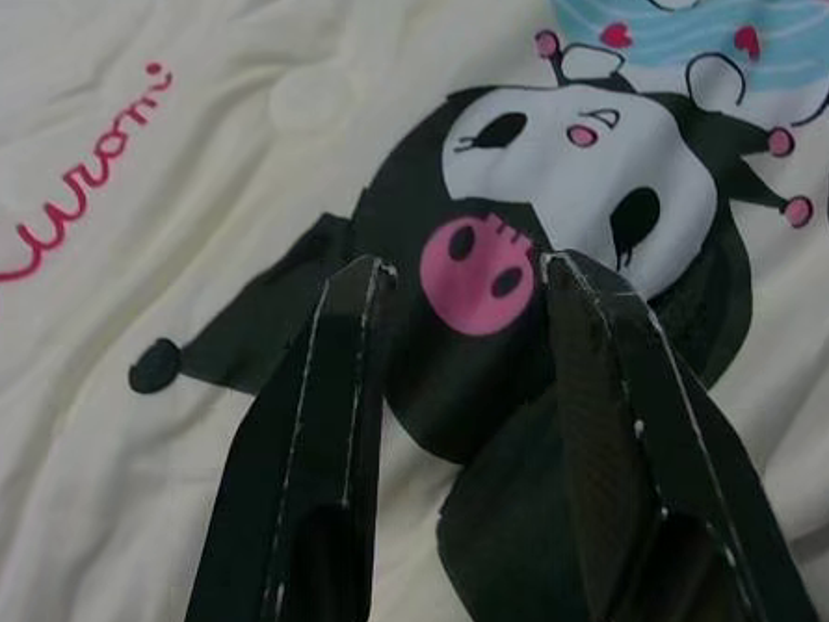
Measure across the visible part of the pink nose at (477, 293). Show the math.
Physical size ~ 3.8 cm
Opposite edges: (477, 220), (477, 335)
Size in pixels = 335 - 220 = 115 px
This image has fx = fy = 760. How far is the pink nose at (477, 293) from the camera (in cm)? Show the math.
Depth = focal length * physical size / size in pixels = 760 * 3.8 / 115 = 25.1 cm
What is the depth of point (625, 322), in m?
0.085
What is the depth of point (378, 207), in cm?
25.9
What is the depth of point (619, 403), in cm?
7.7
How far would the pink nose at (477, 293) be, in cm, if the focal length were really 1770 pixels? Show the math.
Depth = focal length * physical size / size in pixels = 1770 * 3.8 / 115 = 58.5 cm
